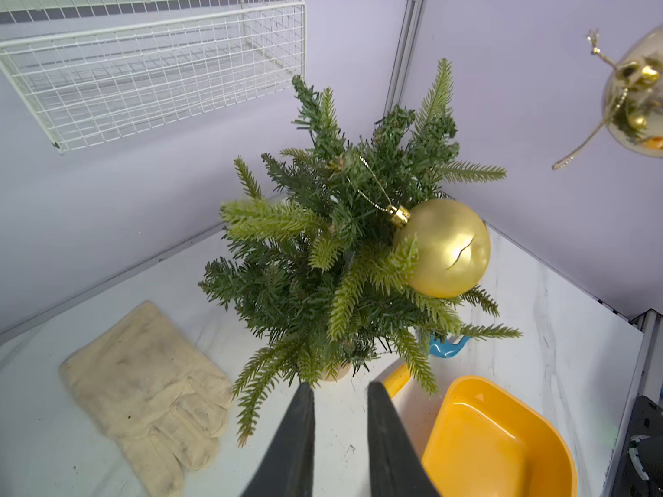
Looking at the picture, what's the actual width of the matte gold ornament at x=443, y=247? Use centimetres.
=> The matte gold ornament at x=443, y=247 is roughly 4.3 centimetres across.
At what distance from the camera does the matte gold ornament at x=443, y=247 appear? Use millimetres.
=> In camera coordinates, the matte gold ornament at x=443, y=247 has a depth of 161 millimetres.
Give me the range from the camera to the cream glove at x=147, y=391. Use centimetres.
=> Looking through the camera, the cream glove at x=147, y=391 is about 40.4 centimetres away.
